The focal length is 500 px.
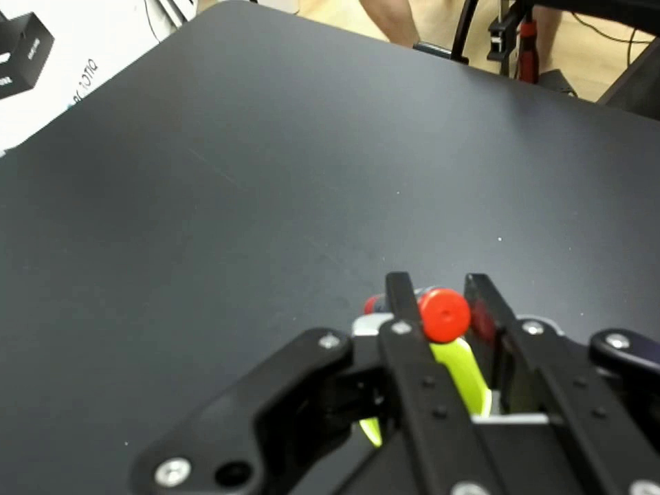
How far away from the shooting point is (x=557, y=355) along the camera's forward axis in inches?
4.37

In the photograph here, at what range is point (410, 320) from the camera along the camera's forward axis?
5.20 inches

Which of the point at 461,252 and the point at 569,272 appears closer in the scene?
the point at 569,272

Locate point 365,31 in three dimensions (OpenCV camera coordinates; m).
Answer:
(0.153, -0.928, 2.163)

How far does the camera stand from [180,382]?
47.5cm

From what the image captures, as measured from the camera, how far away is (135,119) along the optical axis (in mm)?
753

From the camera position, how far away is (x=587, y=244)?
44.6 cm

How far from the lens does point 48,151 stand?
76.3 cm

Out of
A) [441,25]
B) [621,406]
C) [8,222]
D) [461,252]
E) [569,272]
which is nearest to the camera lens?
[621,406]

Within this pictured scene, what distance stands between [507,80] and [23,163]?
2.246 feet

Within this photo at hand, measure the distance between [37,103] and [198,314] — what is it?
2.849 ft

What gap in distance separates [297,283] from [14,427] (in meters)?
0.30

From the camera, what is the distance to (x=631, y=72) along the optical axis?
38.15 inches

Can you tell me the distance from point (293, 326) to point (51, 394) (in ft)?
0.82

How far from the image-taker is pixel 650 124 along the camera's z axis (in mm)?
504

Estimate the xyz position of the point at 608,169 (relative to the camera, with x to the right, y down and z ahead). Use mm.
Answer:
(274, -77, 487)

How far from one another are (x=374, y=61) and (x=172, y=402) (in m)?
0.50

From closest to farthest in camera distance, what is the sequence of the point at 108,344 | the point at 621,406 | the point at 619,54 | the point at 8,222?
the point at 621,406, the point at 108,344, the point at 8,222, the point at 619,54

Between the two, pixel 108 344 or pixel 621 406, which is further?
pixel 108 344

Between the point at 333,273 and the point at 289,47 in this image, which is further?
the point at 289,47

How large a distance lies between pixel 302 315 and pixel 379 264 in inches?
3.54

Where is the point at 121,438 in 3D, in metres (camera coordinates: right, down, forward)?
(-0.186, 0.171, 0.458)

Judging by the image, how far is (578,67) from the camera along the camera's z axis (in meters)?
1.66
